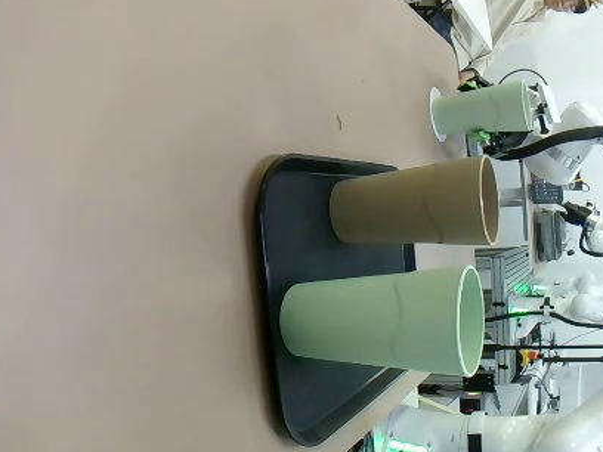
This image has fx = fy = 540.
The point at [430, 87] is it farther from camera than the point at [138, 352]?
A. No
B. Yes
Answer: B
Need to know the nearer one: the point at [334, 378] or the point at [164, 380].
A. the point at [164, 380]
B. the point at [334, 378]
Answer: A
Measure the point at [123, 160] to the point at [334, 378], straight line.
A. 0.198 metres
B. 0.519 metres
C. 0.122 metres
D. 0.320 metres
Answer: D
